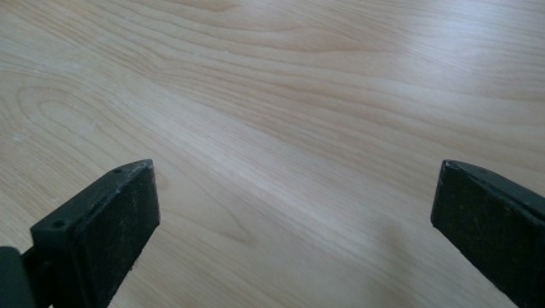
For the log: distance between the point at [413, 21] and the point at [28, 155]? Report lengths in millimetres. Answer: 237 millimetres
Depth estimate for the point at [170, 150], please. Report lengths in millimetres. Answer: 142 millimetres
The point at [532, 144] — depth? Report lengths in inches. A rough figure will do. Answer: 5 inches
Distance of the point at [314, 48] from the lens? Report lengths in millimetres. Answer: 171 millimetres
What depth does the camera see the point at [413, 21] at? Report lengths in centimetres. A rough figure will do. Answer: 18 centimetres
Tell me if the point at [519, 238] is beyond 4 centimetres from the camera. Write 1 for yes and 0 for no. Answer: 1
